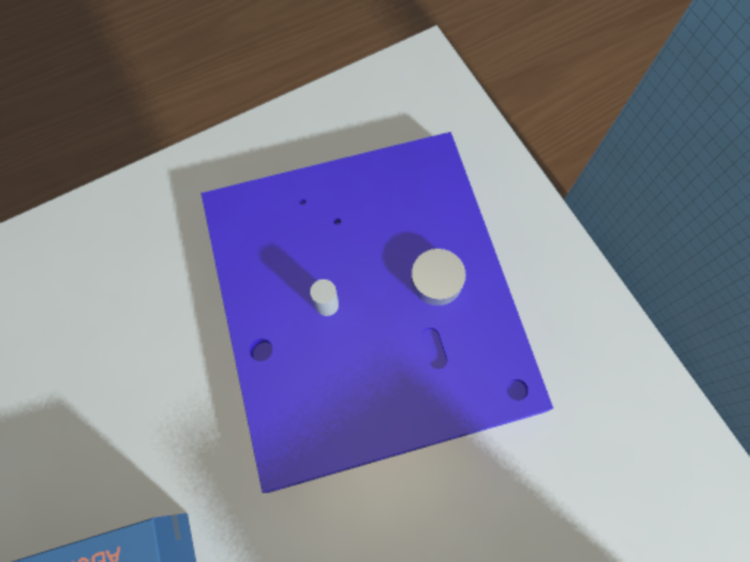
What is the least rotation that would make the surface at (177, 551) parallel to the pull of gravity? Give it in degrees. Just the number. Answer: 0
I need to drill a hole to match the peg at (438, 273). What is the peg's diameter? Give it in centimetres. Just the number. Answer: 3.1
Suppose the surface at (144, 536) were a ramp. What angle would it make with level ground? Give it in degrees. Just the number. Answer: 0
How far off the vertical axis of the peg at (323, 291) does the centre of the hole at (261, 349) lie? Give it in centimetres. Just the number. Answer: 4.7
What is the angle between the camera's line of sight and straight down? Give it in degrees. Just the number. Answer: 19
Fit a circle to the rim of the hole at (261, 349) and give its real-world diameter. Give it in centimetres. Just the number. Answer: 1.4
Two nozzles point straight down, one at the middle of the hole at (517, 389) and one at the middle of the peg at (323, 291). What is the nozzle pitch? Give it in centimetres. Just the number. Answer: 12.2
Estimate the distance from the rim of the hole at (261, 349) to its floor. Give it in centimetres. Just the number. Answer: 1.1
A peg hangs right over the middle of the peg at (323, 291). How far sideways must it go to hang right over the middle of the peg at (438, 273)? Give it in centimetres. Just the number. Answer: 6.8
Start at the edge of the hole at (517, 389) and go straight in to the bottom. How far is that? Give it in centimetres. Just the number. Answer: 0.6
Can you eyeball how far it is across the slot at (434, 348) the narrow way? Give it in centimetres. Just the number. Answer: 1.1
